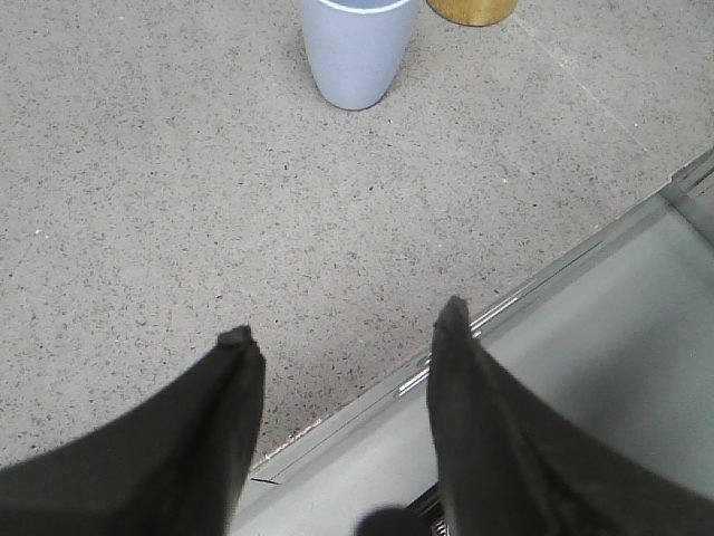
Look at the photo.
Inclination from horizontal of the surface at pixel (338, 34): 83°
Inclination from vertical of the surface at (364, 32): 7°
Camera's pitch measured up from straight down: 22°
